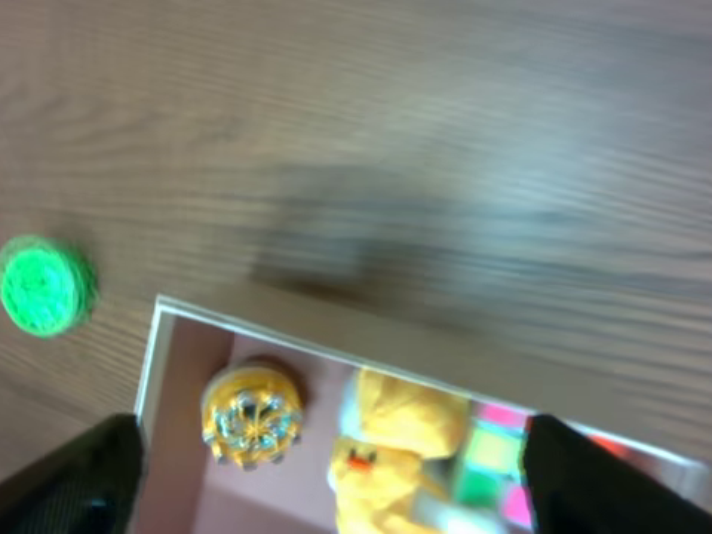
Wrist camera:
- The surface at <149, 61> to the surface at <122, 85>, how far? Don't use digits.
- Two centimetres
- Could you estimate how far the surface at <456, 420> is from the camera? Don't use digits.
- Twenty-one centimetres
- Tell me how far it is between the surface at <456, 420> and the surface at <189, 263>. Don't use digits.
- Seventeen centimetres
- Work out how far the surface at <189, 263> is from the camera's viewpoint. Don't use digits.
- Twenty-eight centimetres
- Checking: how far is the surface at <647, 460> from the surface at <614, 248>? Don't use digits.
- Eleven centimetres
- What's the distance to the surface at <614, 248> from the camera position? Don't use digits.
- Twenty-five centimetres
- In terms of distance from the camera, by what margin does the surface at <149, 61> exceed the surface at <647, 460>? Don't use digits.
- Ten centimetres
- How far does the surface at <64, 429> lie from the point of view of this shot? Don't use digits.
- Thirty centimetres
